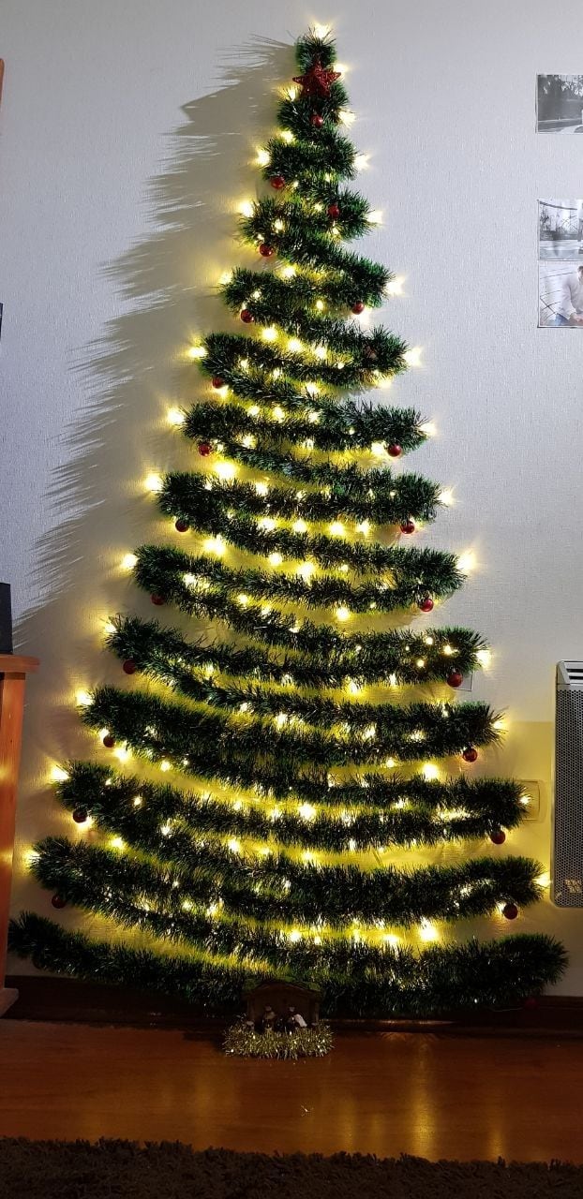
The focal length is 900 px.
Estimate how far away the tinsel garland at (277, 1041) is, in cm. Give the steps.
Edges: (222, 1042), (332, 1043)
Real size ≈ 24.8 cm
Size in the image = √((332 - 222)² + (1043 - 1042)²) = 110 px
Distance = focal length × real size / size in the image = 900 × 24.8 / 110 = 202.9 cm
